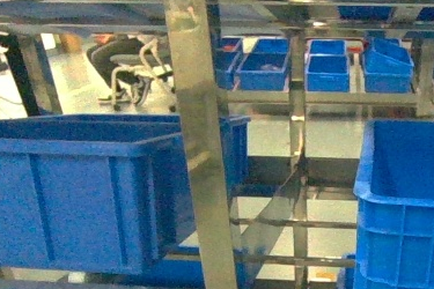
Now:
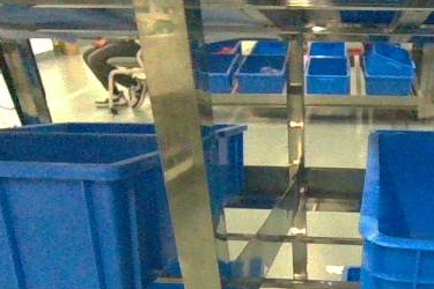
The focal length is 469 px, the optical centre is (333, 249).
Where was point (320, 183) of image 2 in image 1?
[320, 173]
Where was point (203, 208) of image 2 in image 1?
[217, 177]
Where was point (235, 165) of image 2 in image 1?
[240, 153]
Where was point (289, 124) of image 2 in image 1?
[291, 118]
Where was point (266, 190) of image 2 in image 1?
[268, 179]
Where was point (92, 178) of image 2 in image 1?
[116, 155]
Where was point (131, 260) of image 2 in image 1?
[149, 231]
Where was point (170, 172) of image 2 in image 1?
[190, 145]
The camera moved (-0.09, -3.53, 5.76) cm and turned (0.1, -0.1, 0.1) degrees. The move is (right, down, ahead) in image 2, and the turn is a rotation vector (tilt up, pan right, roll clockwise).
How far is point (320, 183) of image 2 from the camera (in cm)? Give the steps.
Same point in image 1: (320, 173)
Lens distortion: small
With the camera's turn undone = (320, 173) rotated by (-0.1, 0.1, -0.1) degrees = (321, 174)
Parallax in y = 174 − 183 = -9 px, too small to triangulate
Estimated depth ≈ 118.1 cm
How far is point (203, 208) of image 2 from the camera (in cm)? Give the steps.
Same point in image 1: (217, 177)
Lens distortion: small
With the camera's turn undone = (217, 177) rotated by (-0.1, 0.1, -0.1) degrees = (218, 178)
Parallax in y = 178 − 208 = -30 px
Pixels from centre = 178 − 249 = -71 px
Depth = (focal length × move down − pixels from centre × move ahead) / parallax = (469 × (-3.53) − (-71) × 5.76) / (-30) = (-1655.57 − (-408.96)) / (-30) = -1246.61 / (-30) = 41.6 cm
